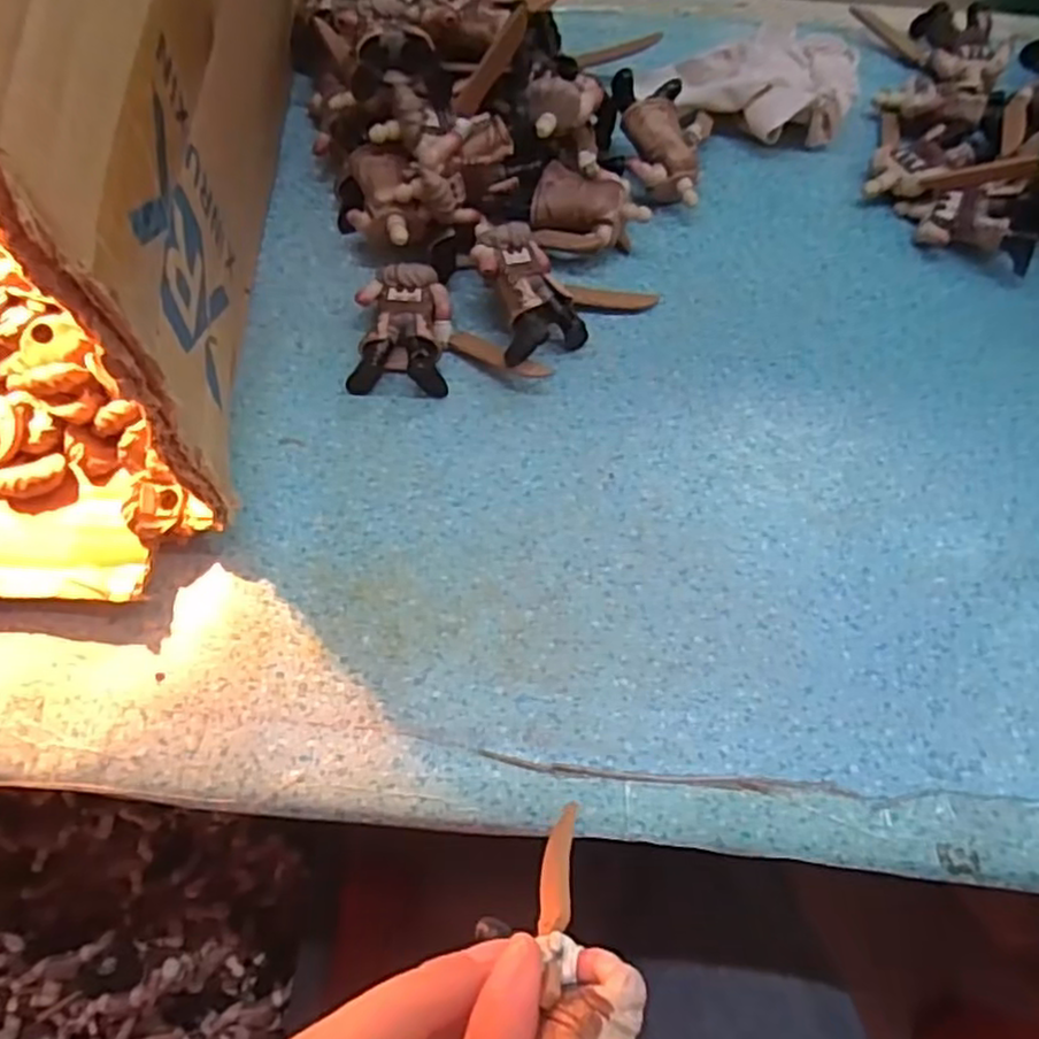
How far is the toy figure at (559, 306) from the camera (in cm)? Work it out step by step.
Edges: (476, 228), (656, 300)
Real size ≈ 7.8 cm
Size in the image = √((656 − 476)² + (300 − 228)²) = 194 px
Focal length ≈ 750 px
Distance = focal length × real size ÷ size in the image = 750 × 7.8 ÷ 194 = 30.2 cm
